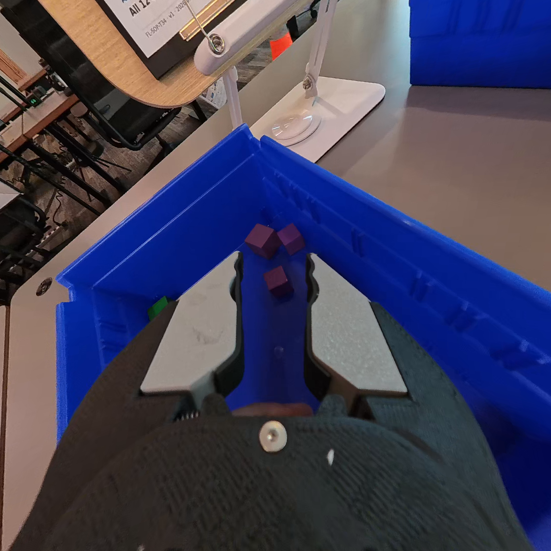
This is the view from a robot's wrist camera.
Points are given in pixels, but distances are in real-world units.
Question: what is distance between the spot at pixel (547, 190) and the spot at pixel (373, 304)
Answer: 8.7 inches

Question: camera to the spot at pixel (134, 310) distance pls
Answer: 9.4 inches

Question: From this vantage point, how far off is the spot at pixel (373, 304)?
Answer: 3.6 inches

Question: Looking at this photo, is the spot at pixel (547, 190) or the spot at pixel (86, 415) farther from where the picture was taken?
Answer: The spot at pixel (547, 190)

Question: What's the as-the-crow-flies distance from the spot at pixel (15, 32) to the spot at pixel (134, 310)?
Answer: 197.3 inches

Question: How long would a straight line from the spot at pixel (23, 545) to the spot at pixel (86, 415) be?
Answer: 0.8 inches

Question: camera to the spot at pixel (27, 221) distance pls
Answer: 53.8 inches

